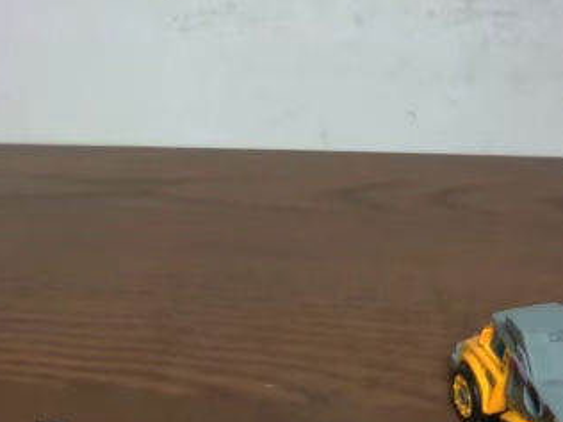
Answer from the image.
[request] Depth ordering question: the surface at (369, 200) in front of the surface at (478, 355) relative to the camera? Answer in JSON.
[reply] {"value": false}
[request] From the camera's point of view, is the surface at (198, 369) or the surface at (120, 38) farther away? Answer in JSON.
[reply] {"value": "surface at (120, 38)"}
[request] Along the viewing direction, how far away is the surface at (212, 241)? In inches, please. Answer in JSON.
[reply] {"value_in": 18.9}
